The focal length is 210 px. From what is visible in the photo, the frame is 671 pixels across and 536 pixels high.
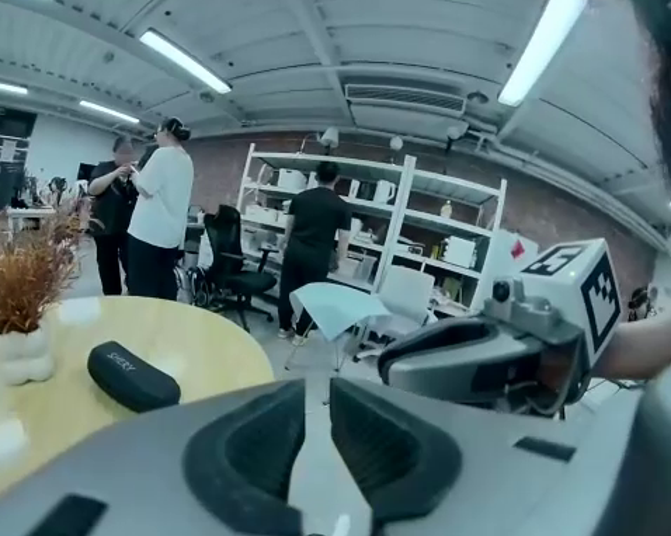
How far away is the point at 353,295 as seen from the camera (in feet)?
4.264

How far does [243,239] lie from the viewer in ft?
8.124

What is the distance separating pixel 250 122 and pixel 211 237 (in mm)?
2569

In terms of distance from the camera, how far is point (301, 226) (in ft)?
5.429

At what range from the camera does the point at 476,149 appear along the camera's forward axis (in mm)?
2157

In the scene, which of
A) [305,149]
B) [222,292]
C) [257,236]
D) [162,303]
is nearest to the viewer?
[162,303]

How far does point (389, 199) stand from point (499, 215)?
1.088 meters

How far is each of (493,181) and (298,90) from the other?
276.7 cm

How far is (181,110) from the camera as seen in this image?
2.820 meters

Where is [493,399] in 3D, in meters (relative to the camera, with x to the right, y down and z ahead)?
(0.092, 0.073, 0.095)

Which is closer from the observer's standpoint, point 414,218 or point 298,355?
point 298,355

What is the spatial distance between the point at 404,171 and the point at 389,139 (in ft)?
3.147

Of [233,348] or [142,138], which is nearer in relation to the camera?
[233,348]

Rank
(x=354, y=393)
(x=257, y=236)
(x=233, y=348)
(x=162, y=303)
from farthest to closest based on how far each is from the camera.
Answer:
(x=257, y=236) → (x=162, y=303) → (x=233, y=348) → (x=354, y=393)

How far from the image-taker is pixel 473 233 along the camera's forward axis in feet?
6.369

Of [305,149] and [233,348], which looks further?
[305,149]

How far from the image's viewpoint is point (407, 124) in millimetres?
2203

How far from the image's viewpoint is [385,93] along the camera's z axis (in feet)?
6.113

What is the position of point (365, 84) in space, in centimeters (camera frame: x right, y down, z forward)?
(34.9, -190.8, 182.0)

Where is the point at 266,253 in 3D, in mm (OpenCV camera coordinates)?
(-721, -158, 2125)

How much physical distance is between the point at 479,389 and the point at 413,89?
2550 millimetres

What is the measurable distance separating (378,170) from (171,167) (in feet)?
6.058

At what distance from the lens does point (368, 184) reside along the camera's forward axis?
2158 millimetres
